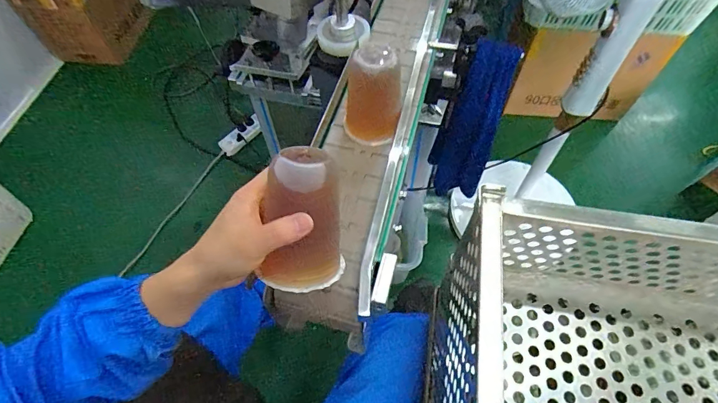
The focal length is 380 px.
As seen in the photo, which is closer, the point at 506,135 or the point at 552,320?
the point at 552,320

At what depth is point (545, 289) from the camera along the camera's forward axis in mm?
483

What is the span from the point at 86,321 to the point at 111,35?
2178 millimetres

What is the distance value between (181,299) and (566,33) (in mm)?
1422

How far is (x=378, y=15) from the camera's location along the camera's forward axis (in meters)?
0.71

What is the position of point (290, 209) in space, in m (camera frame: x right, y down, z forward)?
(-0.059, 0.007, 0.330)

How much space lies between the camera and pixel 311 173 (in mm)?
330

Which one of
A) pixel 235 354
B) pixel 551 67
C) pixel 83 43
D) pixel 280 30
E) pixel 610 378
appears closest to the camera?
pixel 610 378

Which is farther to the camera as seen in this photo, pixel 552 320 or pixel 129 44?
pixel 129 44

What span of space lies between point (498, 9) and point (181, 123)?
172.4 cm

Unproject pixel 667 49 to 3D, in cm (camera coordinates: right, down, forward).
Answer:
(103.8, -51.2, 129.6)

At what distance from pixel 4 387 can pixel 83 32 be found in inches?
86.93

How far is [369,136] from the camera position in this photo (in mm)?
573

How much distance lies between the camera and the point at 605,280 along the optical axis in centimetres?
48.2

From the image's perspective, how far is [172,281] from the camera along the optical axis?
35.1 centimetres

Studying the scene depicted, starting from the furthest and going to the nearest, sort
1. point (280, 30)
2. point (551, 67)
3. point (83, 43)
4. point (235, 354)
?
1. point (83, 43)
2. point (551, 67)
3. point (280, 30)
4. point (235, 354)

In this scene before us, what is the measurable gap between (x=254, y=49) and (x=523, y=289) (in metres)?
0.80

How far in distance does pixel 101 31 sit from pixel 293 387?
214.0 cm

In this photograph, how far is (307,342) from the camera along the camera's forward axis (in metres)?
0.70

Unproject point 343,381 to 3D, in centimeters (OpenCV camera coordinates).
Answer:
(-2.5, 28.3, 60.4)

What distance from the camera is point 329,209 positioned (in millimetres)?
341

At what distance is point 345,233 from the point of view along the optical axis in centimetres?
47.2

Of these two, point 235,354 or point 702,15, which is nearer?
point 235,354
